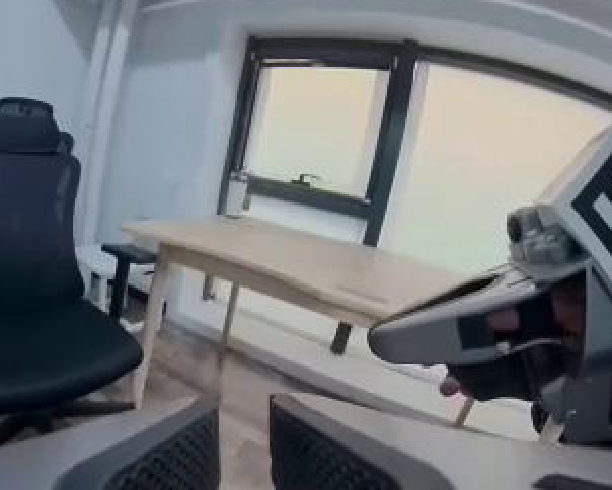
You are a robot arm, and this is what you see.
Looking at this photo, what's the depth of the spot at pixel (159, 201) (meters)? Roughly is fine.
1.5
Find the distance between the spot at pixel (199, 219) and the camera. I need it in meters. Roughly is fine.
1.1
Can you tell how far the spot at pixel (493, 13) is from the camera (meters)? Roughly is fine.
1.1
